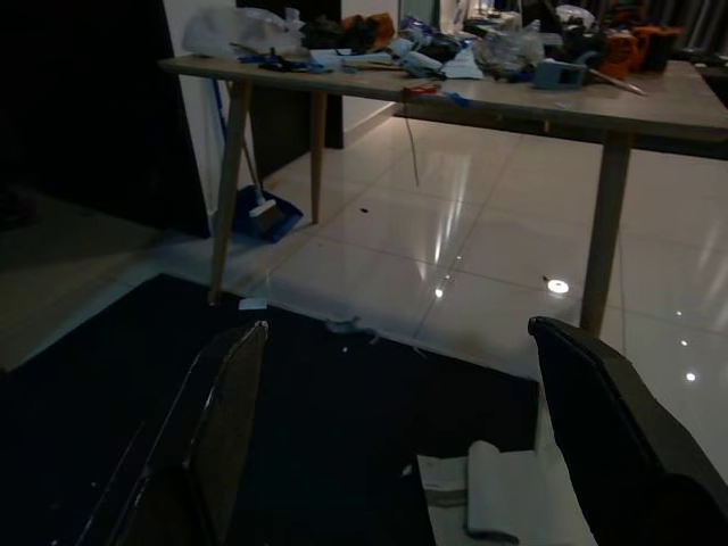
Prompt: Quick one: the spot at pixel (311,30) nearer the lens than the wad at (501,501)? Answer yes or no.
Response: No

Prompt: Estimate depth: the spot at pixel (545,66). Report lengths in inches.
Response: Estimated at 34 inches.

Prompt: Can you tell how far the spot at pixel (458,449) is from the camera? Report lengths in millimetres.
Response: Estimated at 1011 millimetres.

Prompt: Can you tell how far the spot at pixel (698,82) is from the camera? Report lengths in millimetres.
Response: I'd say 925 millimetres.

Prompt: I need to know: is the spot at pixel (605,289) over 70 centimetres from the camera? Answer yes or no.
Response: Yes

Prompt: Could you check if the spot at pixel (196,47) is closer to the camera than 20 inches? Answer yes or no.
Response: No

